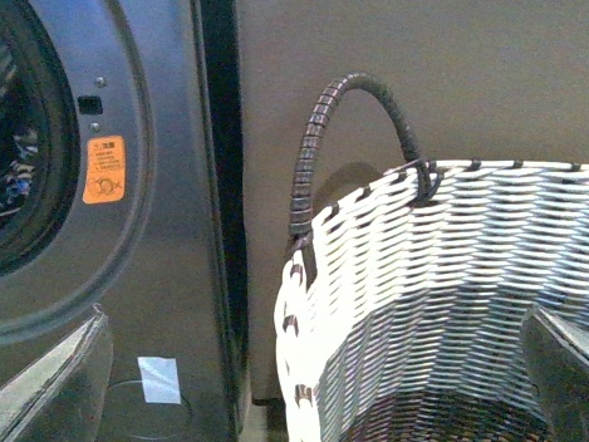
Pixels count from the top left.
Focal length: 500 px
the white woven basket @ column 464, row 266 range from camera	0.441 metres
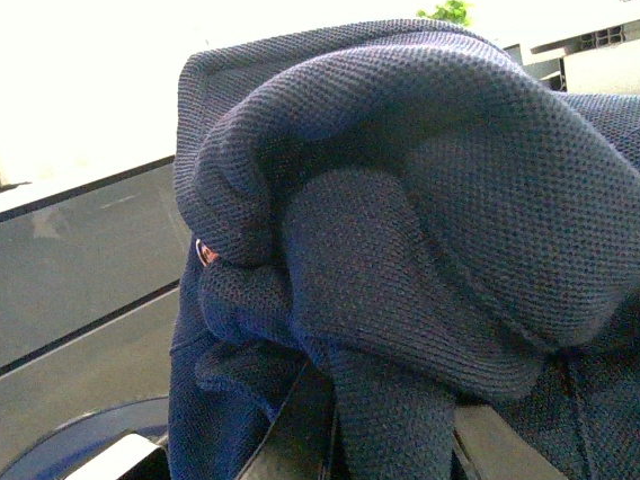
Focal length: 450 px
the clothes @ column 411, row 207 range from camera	0.068 metres
